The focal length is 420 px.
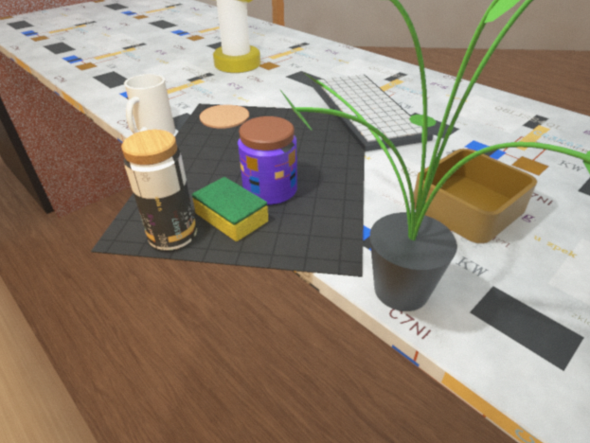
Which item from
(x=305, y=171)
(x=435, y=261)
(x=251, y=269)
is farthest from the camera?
(x=251, y=269)

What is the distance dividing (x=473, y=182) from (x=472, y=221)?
0.457 ft

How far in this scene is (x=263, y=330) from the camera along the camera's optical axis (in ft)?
4.691

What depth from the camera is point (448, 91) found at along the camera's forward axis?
36.62 inches

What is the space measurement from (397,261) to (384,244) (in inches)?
1.02

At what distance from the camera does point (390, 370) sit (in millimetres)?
1312

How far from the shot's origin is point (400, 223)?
1.515 ft

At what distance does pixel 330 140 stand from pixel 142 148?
0.383 meters

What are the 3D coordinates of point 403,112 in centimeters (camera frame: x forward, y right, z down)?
(81.0, 20.8, -20.9)

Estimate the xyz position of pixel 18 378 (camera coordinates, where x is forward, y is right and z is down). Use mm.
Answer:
(433, -281, 159)

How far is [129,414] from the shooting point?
47.90 inches

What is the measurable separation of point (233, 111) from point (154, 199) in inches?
16.24

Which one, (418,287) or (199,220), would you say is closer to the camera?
(418,287)

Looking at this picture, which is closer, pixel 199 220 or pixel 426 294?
pixel 426 294

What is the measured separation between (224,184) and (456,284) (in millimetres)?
332

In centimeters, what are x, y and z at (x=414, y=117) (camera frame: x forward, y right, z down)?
(44.9, 12.6, -11.0)

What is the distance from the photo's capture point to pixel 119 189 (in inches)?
80.81

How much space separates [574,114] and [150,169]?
32.30 inches

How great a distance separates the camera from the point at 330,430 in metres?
1.176

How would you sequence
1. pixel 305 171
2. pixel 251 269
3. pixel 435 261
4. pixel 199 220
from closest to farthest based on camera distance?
1. pixel 435 261
2. pixel 199 220
3. pixel 305 171
4. pixel 251 269

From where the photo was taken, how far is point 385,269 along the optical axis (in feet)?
1.415

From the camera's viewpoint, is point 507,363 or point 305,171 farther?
point 305,171

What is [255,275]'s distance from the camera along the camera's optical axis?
1623mm
